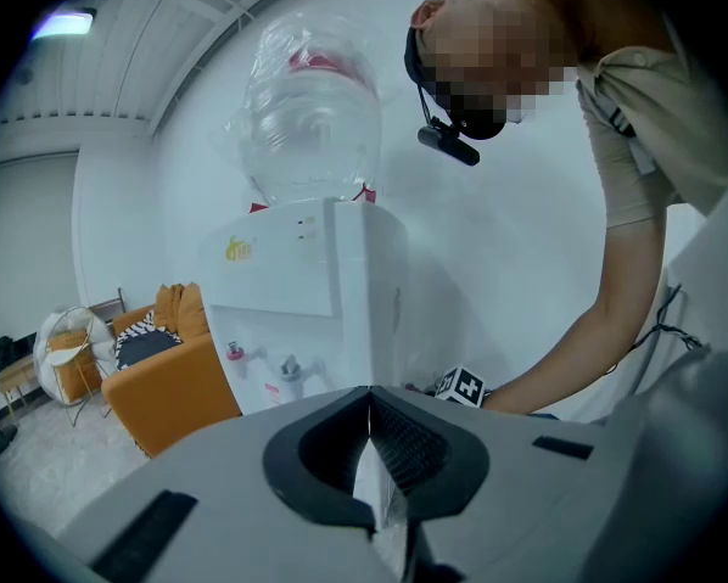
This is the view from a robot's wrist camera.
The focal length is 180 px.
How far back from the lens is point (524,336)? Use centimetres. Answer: Maybe 39.6cm.
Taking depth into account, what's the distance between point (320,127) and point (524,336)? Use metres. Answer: Roughly 0.632m.
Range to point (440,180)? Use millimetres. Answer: Approximately 396mm.
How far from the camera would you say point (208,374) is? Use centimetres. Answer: Point (208,374) sits about 58.3cm away.
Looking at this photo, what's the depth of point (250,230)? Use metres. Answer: Maybe 0.180m.
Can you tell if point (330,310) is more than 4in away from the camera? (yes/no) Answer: yes
